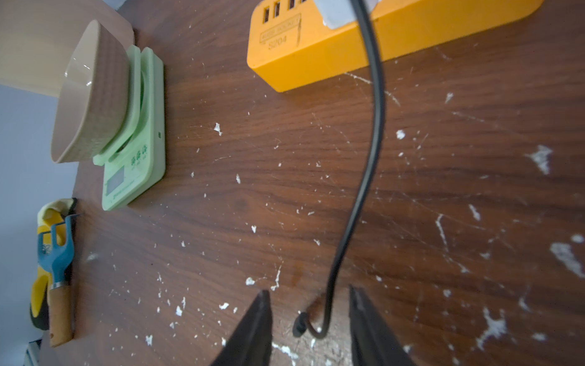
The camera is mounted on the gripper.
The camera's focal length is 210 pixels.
Input: Tell me whether point (x=398, y=77) is closer to the camera than point (x=225, y=74).
Output: Yep
Input: What is the Euclidean distance between point (x=225, y=74) and point (x=398, y=77)? A rough figure will do.
Output: ~0.17 metres
Input: Can you see whether point (x=398, y=317) or point (x=300, y=119) is farther from the camera?
Output: Point (x=300, y=119)
Input: Note to self: check how much farther point (x=150, y=39) is from the camera than point (x=297, y=58). A rough figure will do.
Output: ~0.23 metres
